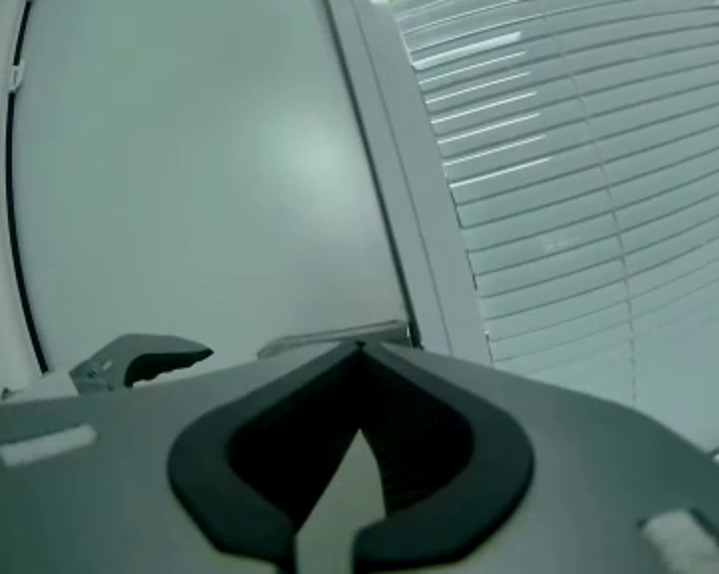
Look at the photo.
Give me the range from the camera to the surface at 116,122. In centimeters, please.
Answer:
33.4cm.
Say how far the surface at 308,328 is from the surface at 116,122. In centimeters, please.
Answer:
Looks like 42.2cm.
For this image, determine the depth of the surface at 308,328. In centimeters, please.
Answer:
33.4cm.
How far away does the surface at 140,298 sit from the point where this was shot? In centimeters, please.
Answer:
39.3cm or so.
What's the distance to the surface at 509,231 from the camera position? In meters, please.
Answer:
Estimated at 0.252m.
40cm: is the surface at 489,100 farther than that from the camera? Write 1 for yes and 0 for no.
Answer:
0
